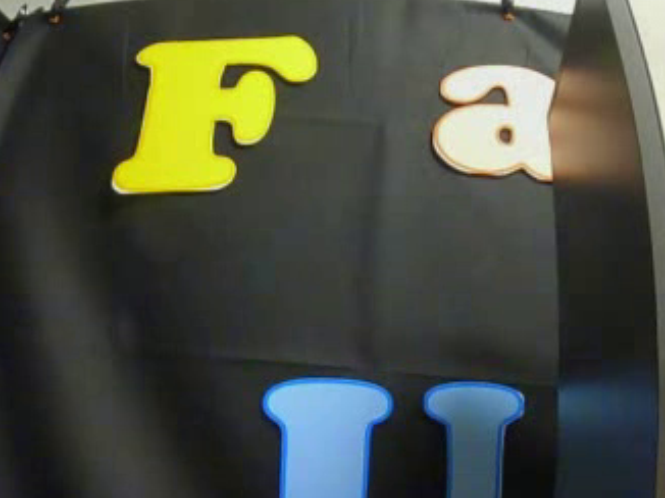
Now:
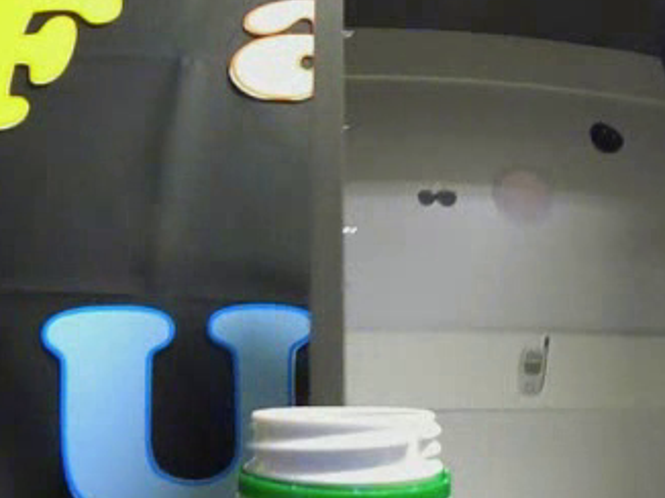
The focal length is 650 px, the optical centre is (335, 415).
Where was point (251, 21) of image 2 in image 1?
[447, 87]
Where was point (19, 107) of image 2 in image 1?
[225, 167]
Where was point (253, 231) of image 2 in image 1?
[467, 309]
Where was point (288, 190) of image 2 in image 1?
[499, 269]
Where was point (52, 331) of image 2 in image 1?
[272, 401]
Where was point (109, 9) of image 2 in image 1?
[304, 66]
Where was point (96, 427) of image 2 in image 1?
[314, 494]
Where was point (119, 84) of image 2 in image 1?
[323, 149]
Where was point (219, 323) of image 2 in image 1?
[435, 398]
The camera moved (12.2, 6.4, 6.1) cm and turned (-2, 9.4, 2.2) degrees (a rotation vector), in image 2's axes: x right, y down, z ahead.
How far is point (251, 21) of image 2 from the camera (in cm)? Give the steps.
Match in image 1: (447, 87)
Lens distortion: too large to triangulate
Depth by eye ≈ 73.8 cm
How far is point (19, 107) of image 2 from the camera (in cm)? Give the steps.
Match in image 1: (225, 167)
Lens distortion: too large to triangulate
Depth by eye ≈ 69.0 cm
